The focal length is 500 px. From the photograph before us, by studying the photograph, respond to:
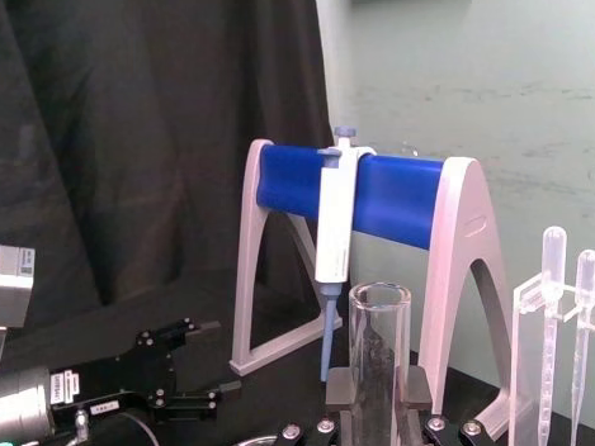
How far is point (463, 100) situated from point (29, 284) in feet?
2.179

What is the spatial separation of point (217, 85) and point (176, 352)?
45.6 centimetres

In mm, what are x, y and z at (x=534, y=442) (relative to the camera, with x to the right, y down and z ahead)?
(190, 177, 382)

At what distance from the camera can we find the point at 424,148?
2.842ft

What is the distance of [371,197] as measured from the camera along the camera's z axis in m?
0.433

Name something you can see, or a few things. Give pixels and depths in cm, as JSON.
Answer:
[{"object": "test tube", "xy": [379, 352], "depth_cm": 14.0}]

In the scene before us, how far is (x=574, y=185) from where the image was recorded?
2.230 feet

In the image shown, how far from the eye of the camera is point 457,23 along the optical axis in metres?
0.743

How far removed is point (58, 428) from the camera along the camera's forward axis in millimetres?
419

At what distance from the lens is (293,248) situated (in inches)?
41.61

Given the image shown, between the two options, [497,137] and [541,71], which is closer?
[541,71]

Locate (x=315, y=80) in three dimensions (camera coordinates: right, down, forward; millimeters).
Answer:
(35, -270, 946)

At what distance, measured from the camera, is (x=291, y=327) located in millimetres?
723

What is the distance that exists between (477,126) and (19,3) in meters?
0.671

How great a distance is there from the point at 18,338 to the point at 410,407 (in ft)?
2.589

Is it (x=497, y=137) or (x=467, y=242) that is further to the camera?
(x=497, y=137)

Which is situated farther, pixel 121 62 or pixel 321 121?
pixel 321 121

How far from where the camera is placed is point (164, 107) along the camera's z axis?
0.841m
